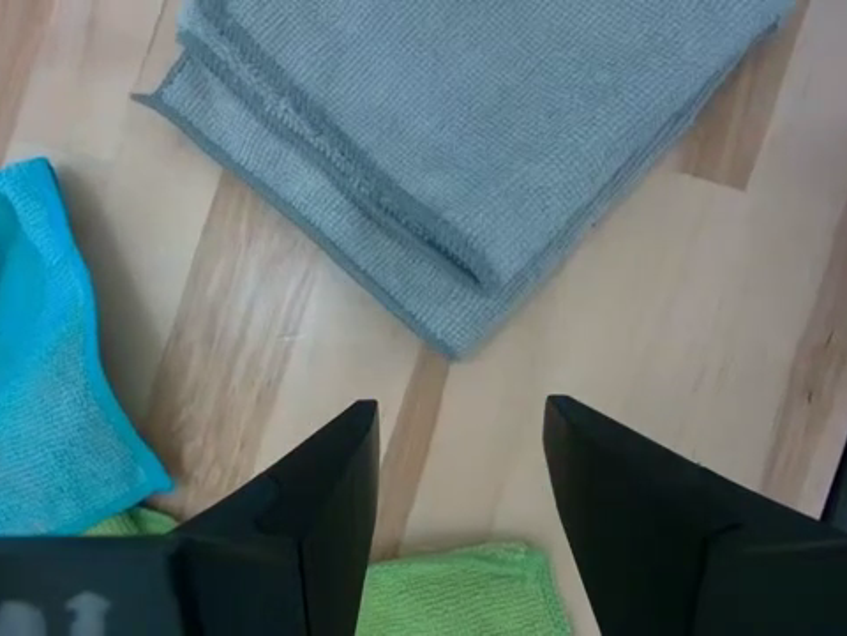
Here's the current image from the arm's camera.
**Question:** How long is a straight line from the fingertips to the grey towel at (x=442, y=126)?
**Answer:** roughly 13 cm

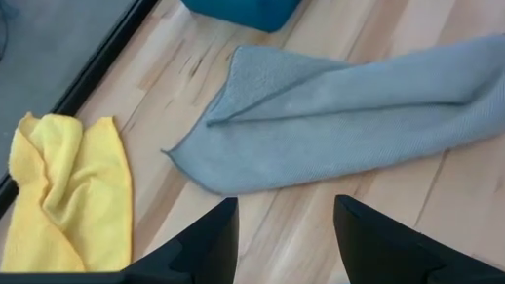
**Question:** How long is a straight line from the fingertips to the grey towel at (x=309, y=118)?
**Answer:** roughly 23 cm

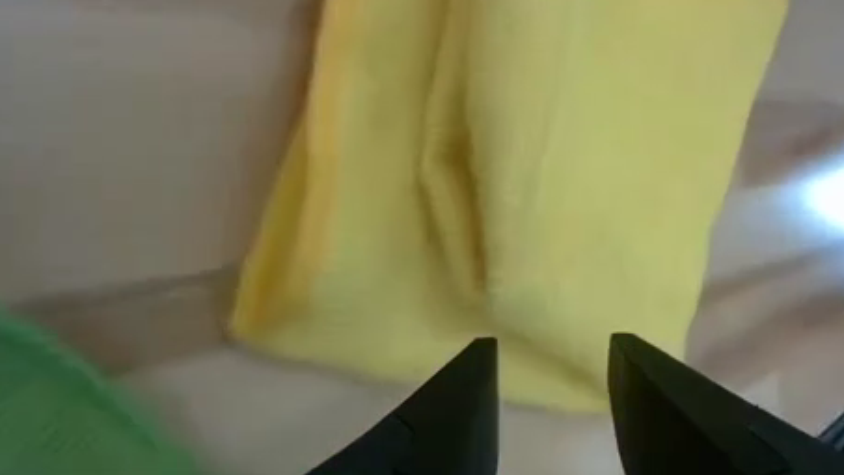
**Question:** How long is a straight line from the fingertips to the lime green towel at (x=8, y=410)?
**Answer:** roughly 8 cm

